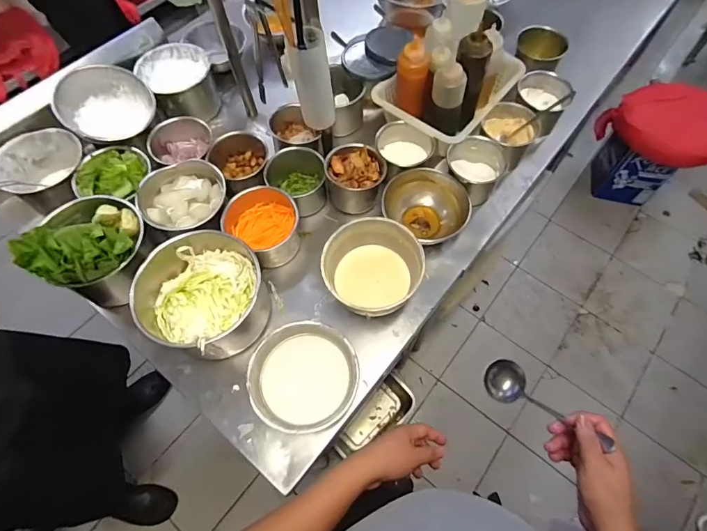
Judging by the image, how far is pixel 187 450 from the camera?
1.480 metres

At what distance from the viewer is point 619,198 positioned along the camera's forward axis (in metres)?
1.905

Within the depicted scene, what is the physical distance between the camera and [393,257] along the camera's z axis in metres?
0.768

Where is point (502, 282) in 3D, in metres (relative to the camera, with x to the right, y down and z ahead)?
(0.658, 0.076, 1.723)

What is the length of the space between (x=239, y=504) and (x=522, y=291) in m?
1.373

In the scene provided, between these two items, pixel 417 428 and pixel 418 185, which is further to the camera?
pixel 418 185

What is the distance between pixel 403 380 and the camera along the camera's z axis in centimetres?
154.0

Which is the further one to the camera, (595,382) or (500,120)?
(595,382)

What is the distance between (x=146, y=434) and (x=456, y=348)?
1180mm

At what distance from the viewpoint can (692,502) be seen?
1.402 meters

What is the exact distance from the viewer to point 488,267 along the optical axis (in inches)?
67.74

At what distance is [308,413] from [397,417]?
2.211 ft

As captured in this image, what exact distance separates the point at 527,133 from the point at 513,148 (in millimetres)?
51

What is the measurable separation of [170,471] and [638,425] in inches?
69.41

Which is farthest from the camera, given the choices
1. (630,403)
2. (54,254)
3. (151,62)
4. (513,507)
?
(630,403)

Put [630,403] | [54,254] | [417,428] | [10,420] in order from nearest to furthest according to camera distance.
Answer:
[417,428] < [54,254] < [10,420] < [630,403]

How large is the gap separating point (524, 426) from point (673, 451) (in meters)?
0.610

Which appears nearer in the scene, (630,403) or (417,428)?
(417,428)

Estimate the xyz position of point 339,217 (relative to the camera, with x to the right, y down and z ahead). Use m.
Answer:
(-0.027, -0.101, 0.859)

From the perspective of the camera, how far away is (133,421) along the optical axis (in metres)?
1.404

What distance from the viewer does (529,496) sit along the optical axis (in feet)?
4.535

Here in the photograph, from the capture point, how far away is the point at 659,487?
1452 millimetres

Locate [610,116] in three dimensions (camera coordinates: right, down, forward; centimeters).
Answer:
(112.5, -64.7, 169.0)
